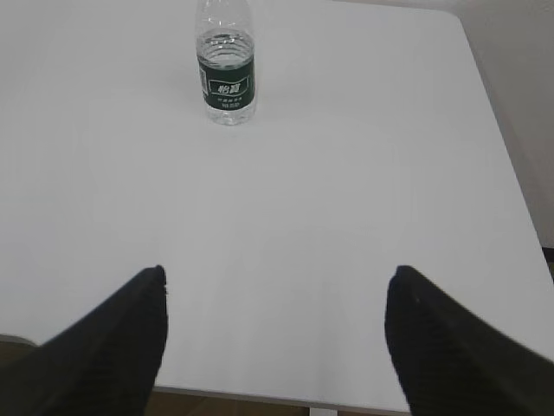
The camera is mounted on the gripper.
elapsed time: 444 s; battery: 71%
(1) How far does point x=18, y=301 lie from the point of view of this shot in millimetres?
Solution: 345 millimetres
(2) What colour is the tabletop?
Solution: The tabletop is white.
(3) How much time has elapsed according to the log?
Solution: The elapsed time is 444 s.
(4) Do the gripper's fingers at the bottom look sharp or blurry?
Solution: Blurry and out of focus.
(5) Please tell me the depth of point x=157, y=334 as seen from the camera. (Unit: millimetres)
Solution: 109 millimetres
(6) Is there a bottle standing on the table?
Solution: Yes, there is.
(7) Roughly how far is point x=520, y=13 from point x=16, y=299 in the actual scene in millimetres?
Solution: 751 millimetres
